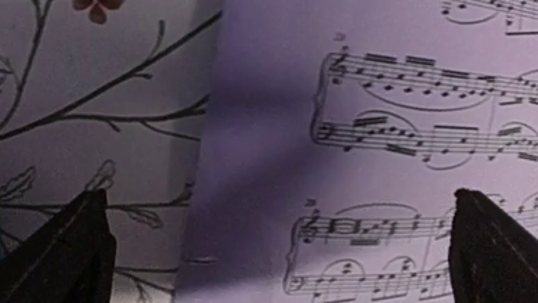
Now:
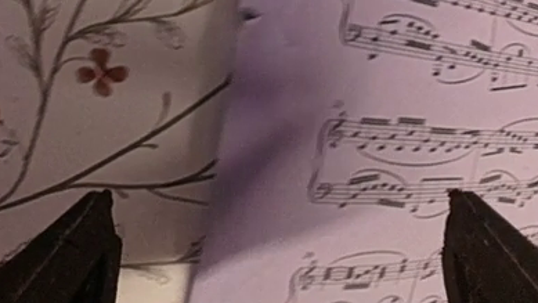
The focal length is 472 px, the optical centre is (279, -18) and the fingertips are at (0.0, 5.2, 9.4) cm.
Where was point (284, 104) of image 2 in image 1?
[282, 33]
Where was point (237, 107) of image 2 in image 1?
[232, 35]
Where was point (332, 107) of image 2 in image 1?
[334, 39]
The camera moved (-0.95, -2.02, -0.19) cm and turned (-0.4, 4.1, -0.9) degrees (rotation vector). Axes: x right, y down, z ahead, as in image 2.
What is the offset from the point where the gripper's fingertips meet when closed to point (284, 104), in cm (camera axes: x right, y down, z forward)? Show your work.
In image 1: (282, 33)
Lens distortion: small
Without the rotation = (282, 33) rotated by (0.4, -4.1, 0.9) degrees = (247, 30)
Parallax in y = 30 − 104 = -74 px
Pixels from centre = 30 − (-18) = 48 px
Depth = (focal length × move down − pixels from centre × move ahead) / parallax = (472 × (-2.02) − 48 × (-0.19)) / (-74) = (-953.44 − (-9.12)) / (-74) = -944.32 / (-74) = 12.8 cm
Right of the camera = (x − centre x) × depth / focal length = (284 − 279) × 12.8 / 472 = 0.1 cm
Down from the camera = (y − centre y) × depth / focal length = (104 − (-18)) × 12.8 / 472 = 3.3 cm
Offset = (right, down, depth) − fingertips = (0.1, 3.3, 12.8) − (0.0, 5.2, 9.4) = (0.1, -1.9, 3.4) cm
Between the fingers? no
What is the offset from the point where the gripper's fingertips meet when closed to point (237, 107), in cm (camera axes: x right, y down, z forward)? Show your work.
In image 1: (232, 35)
Lens distortion: small
Without the rotation = (232, 35) rotated by (0.4, -4.1, 0.9) degrees = (197, 31)
Parallax in y = 31 − 107 = -76 px
Pixels from centre = 31 − (-18) = 49 px
Depth = (focal length × move down − pixels from centre × move ahead) / parallax = (472 × (-2.02) − 49 × (-0.19)) / (-76) = (-953.44 − (-9.31)) / (-76) = -944.13 / (-76) = 12.4 cm
Right of the camera = (x − centre x) × depth / focal length = (237 − 279) × 12.4 / 472 = -1.1 cm
Down from the camera = (y − centre y) × depth / focal length = (107 − (-18)) × 12.4 / 472 = 3.3 cm
Offset = (right, down, depth) − fingertips = (-1.1, 3.3, 12.4) − (0.0, 5.2, 9.4) = (-1.1, -1.9, 3.0) cm
Between the fingers? no
